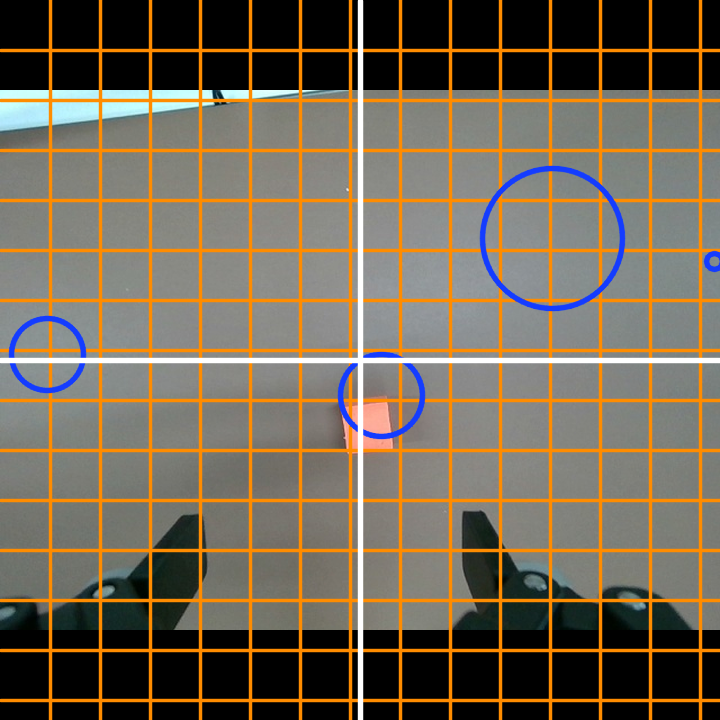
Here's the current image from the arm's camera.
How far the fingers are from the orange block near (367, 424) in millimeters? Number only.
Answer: 388
